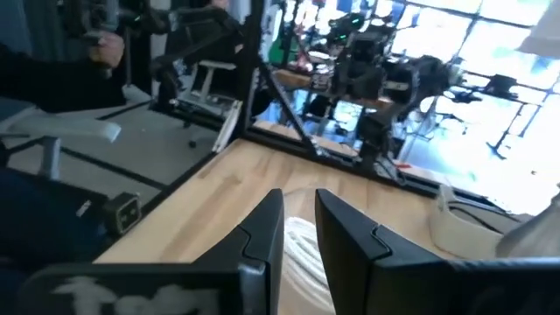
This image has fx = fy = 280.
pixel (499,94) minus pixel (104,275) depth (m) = 3.27
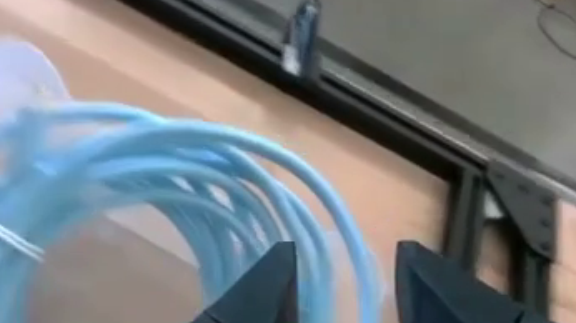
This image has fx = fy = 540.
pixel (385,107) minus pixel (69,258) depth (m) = 0.11
